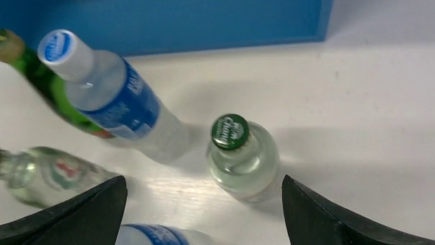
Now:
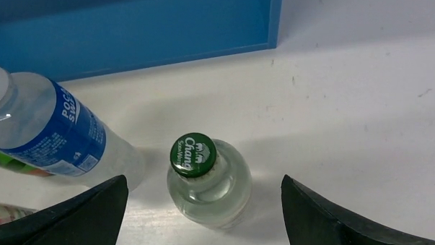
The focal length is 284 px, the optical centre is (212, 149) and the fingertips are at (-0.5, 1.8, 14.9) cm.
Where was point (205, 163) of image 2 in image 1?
[239, 140]
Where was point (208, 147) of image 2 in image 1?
[243, 127]
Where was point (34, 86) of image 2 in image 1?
[110, 63]
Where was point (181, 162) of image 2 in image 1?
[219, 136]
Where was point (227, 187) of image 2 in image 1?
[256, 164]
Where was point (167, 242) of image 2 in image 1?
[199, 207]
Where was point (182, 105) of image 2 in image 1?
[228, 88]
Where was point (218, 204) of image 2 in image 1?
[247, 178]
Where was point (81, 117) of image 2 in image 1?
[142, 91]
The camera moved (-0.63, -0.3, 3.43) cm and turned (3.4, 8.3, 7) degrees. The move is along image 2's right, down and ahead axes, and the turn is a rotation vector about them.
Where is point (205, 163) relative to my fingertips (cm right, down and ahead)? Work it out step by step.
In image 1: (239, 140)
Lens distortion: small
With the camera's turn undone = (239, 140) rotated by (-3.4, -8.3, -7) degrees = (198, 156)
Parallax in x = 198 - 205 = -7 px, too small to triangulate
Estimated depth ≈ 15.4 cm
Right of the camera = (x - centre x) * depth / focal length = (205 - 212) * 15.4 / 284 = -0.4 cm
Down from the camera = (y - centre y) * depth / focal length = (163 - 149) * 15.4 / 284 = 0.8 cm
Offset = (right, down, depth) - fingertips = (-0.4, 0.8, 15.4) - (-0.5, 1.8, 14.9) = (0.1, -1.0, 0.5) cm
Would closing now pinch that exact spot? maybe
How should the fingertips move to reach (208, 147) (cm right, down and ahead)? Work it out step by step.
In image 1: (243, 127)
Lens distortion: small
With the camera's turn undone = (243, 127) rotated by (-3.4, -8.3, -7) degrees = (200, 143)
Parallax in x = 200 - 208 = -8 px, too small to triangulate
Estimated depth ≈ 15.7 cm
Right of the camera = (x - centre x) * depth / focal length = (208 - 212) * 15.7 / 284 = -0.2 cm
Down from the camera = (y - centre y) * depth / focal length = (147 - 149) * 15.7 / 284 = -0.1 cm
Offset = (right, down, depth) - fingertips = (-0.2, -0.1, 15.7) - (-0.5, 1.8, 14.9) = (0.3, -1.9, 0.8) cm
Would closing now pinch that exact spot? no
